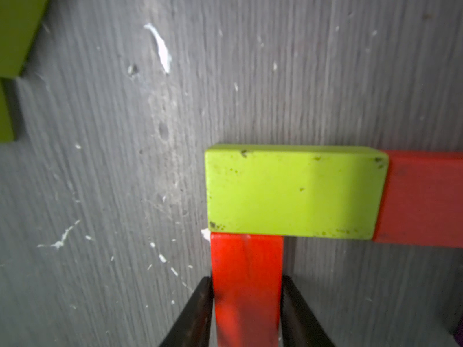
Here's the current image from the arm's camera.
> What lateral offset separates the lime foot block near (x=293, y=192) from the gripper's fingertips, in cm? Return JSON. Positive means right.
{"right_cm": 1.4}
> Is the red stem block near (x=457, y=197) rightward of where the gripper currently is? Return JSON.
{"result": true}
